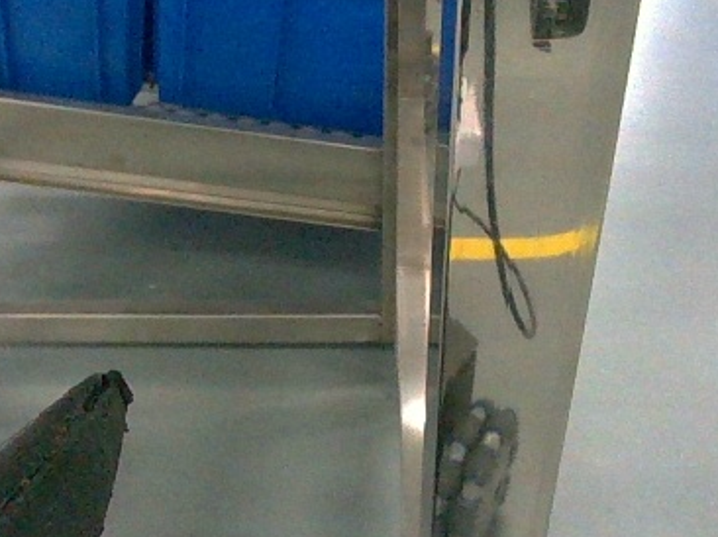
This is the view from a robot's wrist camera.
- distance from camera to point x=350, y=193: 88.2 centimeters
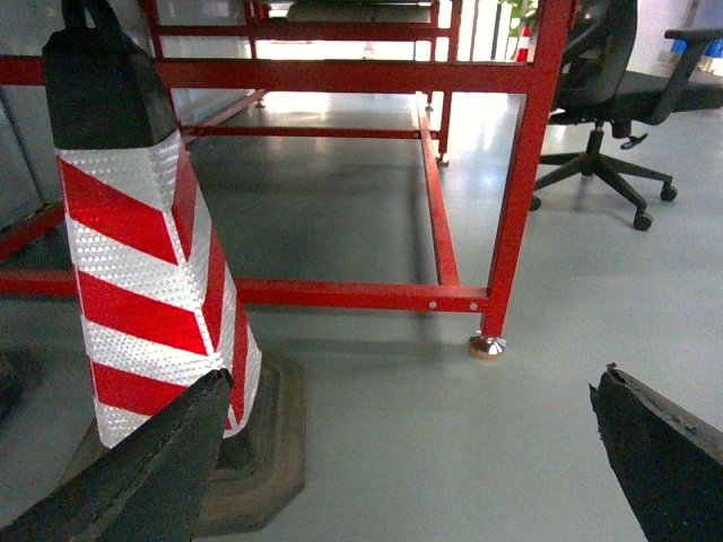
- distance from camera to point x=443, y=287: 94.1 centimeters
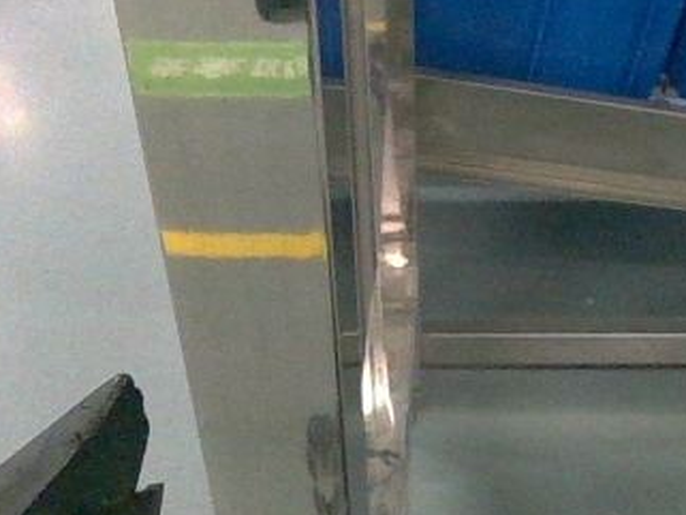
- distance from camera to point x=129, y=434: 9.9 centimeters
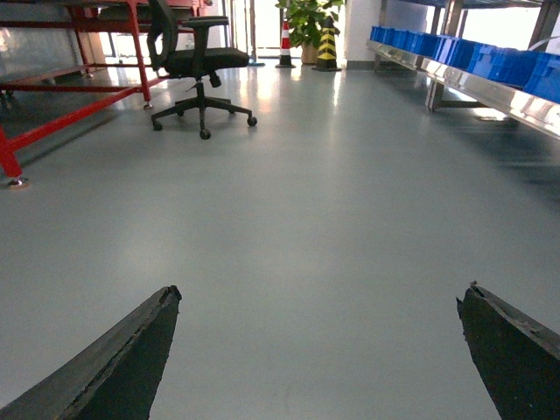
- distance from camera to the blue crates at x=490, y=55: 165.2 centimeters
